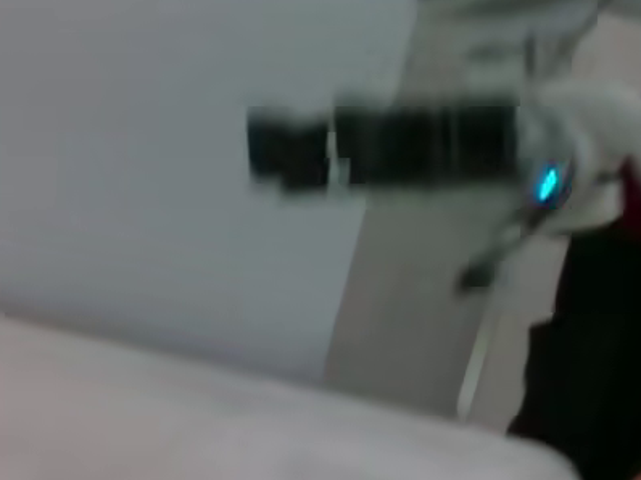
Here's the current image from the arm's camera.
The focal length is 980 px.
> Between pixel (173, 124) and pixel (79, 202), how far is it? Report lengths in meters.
Around 0.093 m
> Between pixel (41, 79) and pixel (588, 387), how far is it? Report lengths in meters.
Around 0.647 m
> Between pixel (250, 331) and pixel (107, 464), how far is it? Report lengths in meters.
Around 0.221 m
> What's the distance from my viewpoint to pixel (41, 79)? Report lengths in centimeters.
Around 71.3 cm
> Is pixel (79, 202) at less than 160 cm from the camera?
Yes
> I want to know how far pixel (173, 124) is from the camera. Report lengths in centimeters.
Around 72.7 cm
